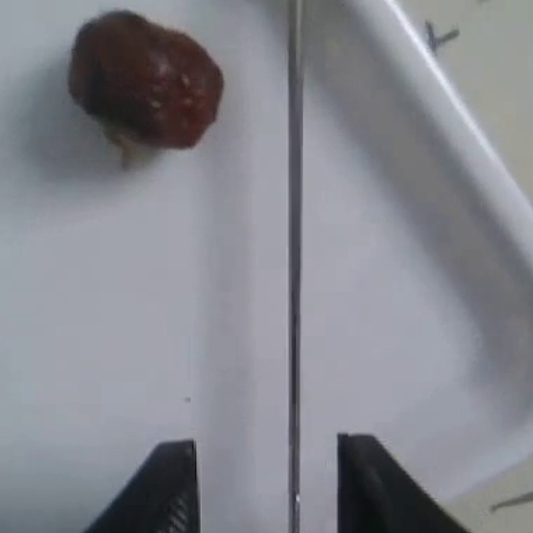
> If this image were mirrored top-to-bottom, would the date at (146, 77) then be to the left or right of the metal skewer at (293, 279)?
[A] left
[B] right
A
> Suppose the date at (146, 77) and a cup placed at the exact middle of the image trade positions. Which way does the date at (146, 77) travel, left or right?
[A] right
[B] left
A
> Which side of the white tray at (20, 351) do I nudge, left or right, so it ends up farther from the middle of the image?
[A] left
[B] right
B
